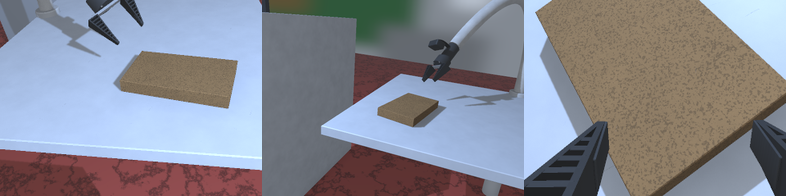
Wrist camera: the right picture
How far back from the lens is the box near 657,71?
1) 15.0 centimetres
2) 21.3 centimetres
2) 21.3 centimetres
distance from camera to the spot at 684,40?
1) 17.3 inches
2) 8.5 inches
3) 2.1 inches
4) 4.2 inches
2) 8.5 inches
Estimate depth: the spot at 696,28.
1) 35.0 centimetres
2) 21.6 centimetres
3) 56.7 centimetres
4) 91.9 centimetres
2) 21.6 centimetres
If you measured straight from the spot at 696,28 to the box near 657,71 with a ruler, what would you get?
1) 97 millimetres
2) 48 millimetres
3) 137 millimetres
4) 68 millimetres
2) 48 millimetres
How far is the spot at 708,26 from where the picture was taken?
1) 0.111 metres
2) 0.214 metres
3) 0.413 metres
2) 0.214 metres
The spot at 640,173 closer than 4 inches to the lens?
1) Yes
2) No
2) No
